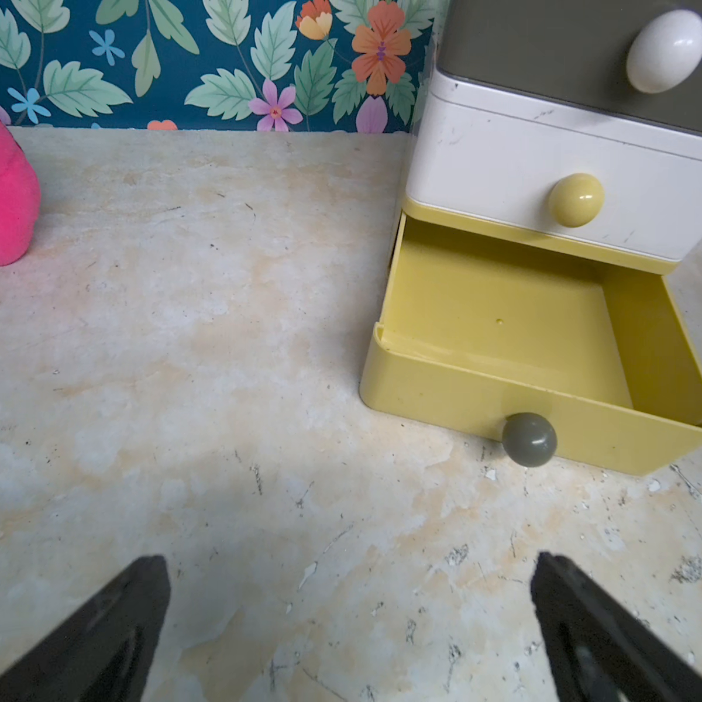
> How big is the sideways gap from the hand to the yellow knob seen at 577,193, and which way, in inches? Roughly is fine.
Right: 5 inches.
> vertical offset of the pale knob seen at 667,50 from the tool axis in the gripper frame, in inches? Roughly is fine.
Up: 5 inches.
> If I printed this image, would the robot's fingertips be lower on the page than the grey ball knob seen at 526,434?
Yes.
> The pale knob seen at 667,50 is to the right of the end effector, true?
Yes.
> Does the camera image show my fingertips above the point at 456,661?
Yes.
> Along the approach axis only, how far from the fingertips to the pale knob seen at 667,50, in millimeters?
149 millimeters.
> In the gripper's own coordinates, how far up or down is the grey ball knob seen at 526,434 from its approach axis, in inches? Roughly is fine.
Down: 2 inches.
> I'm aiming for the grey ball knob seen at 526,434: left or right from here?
Right.
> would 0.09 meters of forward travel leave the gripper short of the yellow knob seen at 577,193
Yes.
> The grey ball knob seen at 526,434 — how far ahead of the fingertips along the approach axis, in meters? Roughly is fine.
0.11 meters.
